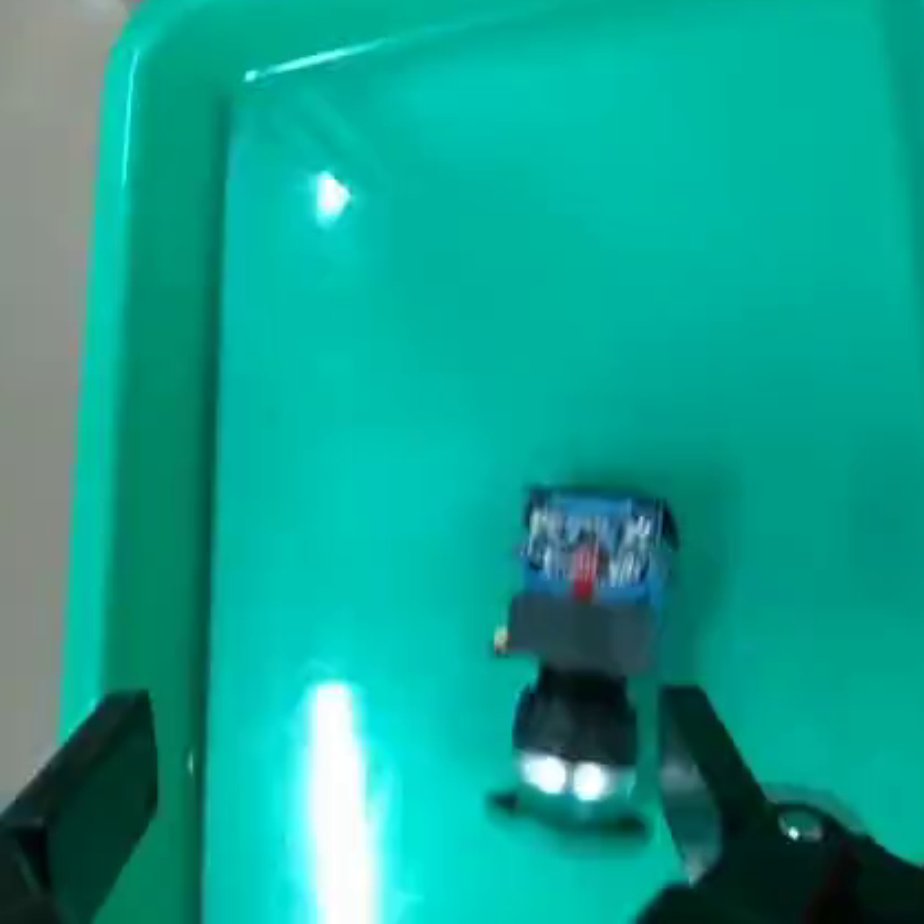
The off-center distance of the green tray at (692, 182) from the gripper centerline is 7 centimeters to the right.
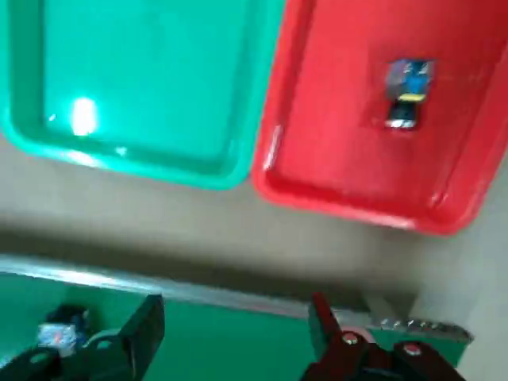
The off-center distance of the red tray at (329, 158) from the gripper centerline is 9 centimeters to the right.
